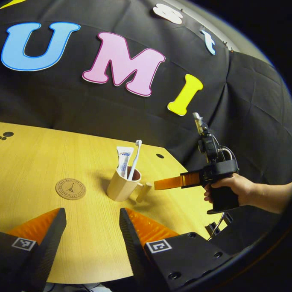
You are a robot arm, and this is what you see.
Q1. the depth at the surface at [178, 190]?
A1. ~59.2 cm

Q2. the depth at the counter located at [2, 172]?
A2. ~21.9 cm

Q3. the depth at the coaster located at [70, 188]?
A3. ~32.3 cm

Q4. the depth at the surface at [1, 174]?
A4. ~21.3 cm

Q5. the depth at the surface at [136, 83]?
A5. ~62.4 cm

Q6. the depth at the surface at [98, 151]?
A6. ~59.2 cm

